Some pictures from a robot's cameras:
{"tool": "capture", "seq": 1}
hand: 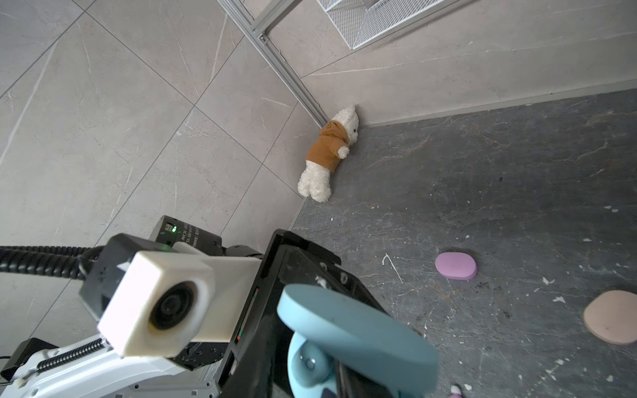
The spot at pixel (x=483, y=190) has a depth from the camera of 428 mm.
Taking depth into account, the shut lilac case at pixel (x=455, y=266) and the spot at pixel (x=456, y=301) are 53 mm apart.
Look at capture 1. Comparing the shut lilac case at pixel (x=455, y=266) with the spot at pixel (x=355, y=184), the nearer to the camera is the shut lilac case at pixel (x=455, y=266).
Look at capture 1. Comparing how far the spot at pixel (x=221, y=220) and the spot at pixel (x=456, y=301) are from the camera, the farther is the spot at pixel (x=221, y=220).
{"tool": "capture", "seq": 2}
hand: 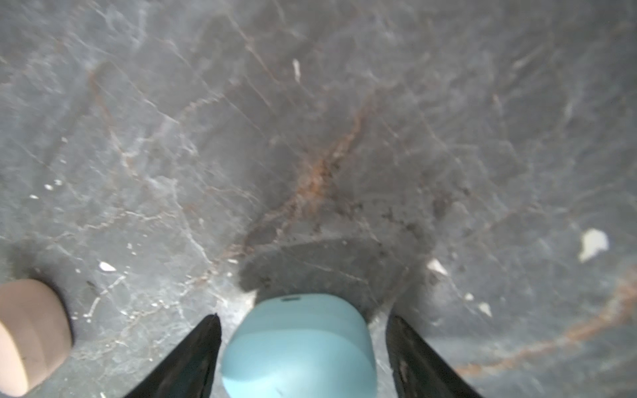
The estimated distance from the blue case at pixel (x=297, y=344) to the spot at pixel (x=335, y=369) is 14 mm.
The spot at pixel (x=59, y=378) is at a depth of 156 mm.
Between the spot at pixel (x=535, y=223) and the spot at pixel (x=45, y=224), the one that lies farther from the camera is the spot at pixel (x=45, y=224).
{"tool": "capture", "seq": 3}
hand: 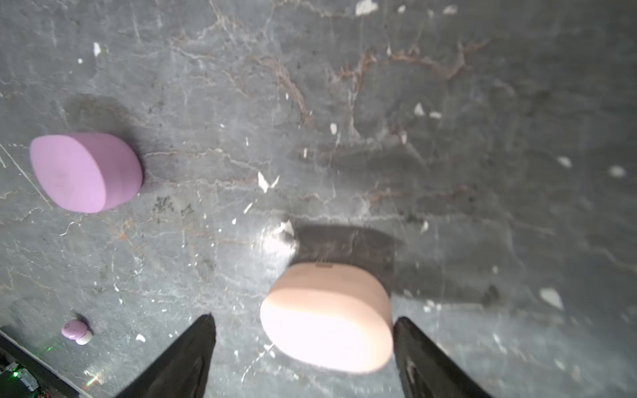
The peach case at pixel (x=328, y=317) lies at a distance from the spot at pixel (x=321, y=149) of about 63 mm.
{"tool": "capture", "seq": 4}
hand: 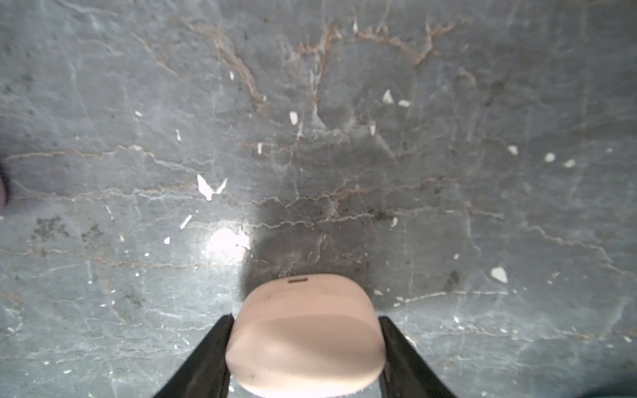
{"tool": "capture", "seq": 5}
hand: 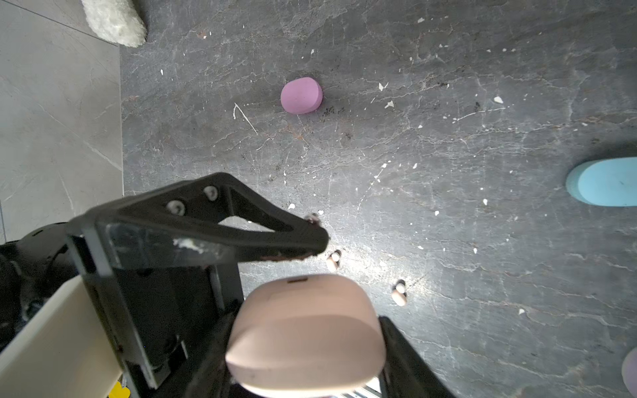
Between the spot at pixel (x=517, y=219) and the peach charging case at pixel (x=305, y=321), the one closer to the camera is the peach charging case at pixel (x=305, y=321).
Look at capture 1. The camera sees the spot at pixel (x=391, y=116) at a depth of 700 mm.
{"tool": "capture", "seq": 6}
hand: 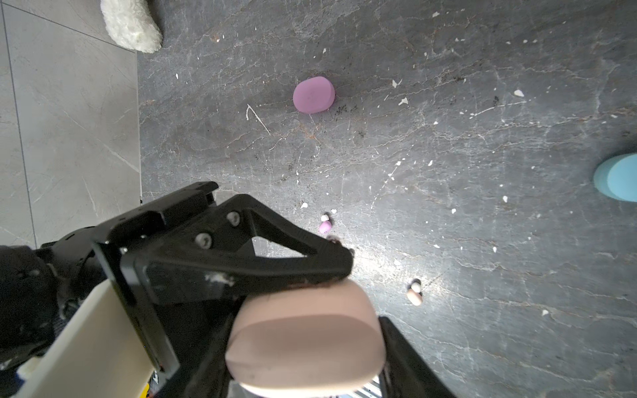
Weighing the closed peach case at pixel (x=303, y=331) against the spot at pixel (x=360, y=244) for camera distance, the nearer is the closed peach case at pixel (x=303, y=331).
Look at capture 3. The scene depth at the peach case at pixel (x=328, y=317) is 87 mm.
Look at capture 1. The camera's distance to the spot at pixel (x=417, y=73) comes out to 544 mm.
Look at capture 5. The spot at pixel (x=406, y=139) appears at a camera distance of 285 mm.
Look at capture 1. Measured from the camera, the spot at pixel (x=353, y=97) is 719 mm away.
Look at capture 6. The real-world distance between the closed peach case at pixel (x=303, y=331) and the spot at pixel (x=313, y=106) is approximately 288 mm.
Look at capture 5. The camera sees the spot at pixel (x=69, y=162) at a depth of 531 mm.
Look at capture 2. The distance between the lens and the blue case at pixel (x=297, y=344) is 77 mm.
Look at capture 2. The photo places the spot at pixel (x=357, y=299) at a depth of 96 mm.
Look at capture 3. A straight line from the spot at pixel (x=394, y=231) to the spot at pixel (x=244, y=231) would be 77 mm long.
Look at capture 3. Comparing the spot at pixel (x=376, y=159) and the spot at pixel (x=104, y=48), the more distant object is the spot at pixel (x=104, y=48).
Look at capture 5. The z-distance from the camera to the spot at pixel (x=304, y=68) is 326 mm.
